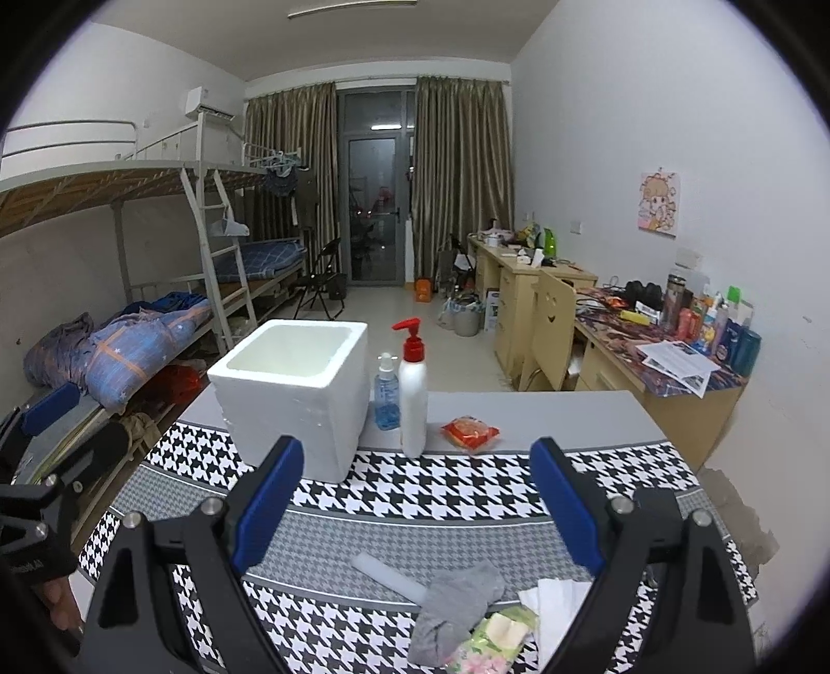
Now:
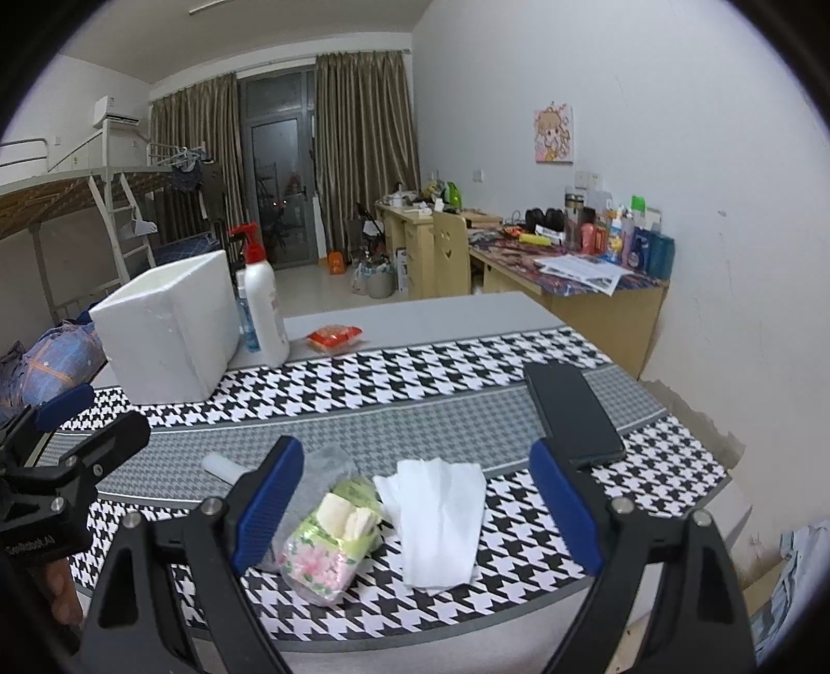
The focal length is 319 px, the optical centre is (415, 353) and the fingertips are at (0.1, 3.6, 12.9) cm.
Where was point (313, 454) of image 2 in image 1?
[470, 570]
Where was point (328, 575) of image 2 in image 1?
[488, 672]
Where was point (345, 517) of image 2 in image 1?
[506, 630]
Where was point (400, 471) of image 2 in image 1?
[540, 587]
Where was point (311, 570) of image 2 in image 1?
[474, 668]
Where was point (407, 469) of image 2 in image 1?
[546, 587]
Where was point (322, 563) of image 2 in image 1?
[485, 664]
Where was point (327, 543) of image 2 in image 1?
[492, 650]
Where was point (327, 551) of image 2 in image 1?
[491, 656]
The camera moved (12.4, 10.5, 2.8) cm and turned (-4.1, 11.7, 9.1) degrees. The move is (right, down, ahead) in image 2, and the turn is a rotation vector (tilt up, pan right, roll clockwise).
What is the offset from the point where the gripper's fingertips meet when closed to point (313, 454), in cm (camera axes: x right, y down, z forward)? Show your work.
Match in image 1: (470, 570)
Lens distortion: too large to triangulate
Depth ~ 26.2 cm
Right of the camera ~ -9.0 cm
Down from the camera ~ 8.9 cm
Offset = (right, down, depth) - fingertips = (-9.0, 8.9, 26.2) - (0.1, 3.6, 12.9) = (-9.1, 5.3, 13.3) cm
Would the fingertips close on that exact spot? no
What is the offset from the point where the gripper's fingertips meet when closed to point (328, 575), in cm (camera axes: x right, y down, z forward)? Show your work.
Match in image 1: (488, 672)
Lens distortion: too large to triangulate
Depth ~ 16.1 cm
Right of the camera ~ -5.5 cm
Down from the camera ~ 14.1 cm
Offset = (right, down, depth) - fingertips = (-5.5, 14.1, 16.1) - (0.1, 3.6, 12.9) = (-5.6, 10.5, 3.2) cm
Would the fingertips close on that exact spot? no
